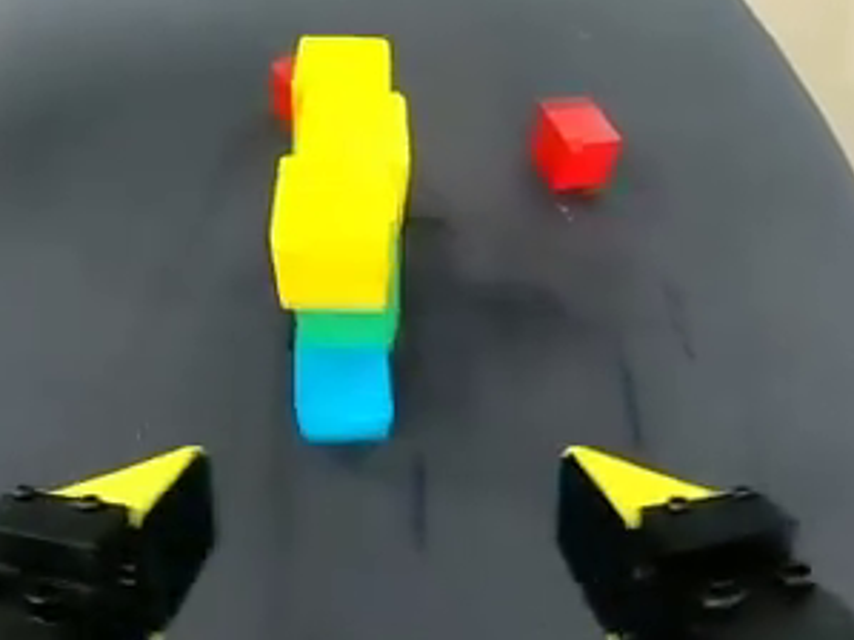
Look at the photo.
Q: If the photo were a map with north at the top, would the blue cube seen at (341, 384) be north of the yellow cube seen at (335, 227)?
A: no
Q: If the photo is trimmed a little at a time from the top, which of the blue cube seen at (341, 384) or the yellow cube seen at (335, 227) gets cut off first?
A: the yellow cube
Q: Which way, left or right in the camera's view, would the blue cube seen at (341, 384) move if kicked on the side turned toward the red cube seen at (575, 141)?
A: left
Q: Taking horizontal pixel position as a number rising toward the right, does the yellow cube seen at (335, 227) score lower than the red cube seen at (575, 141)?
A: yes
